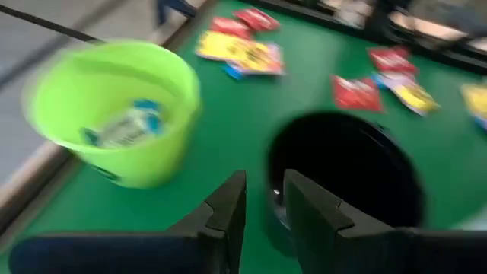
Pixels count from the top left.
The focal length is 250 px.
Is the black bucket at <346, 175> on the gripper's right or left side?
right
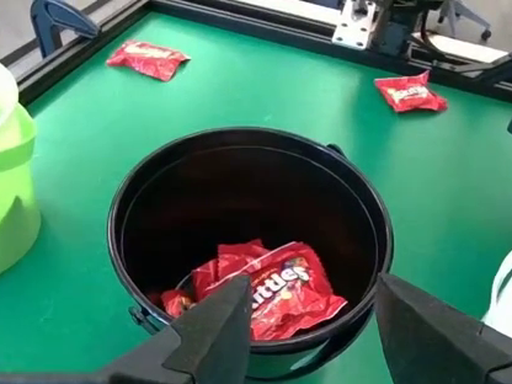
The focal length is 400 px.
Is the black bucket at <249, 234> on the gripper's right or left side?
left
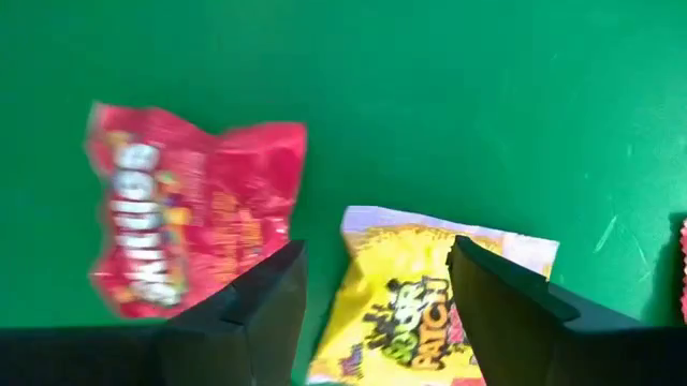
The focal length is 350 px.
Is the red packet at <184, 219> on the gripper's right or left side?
left
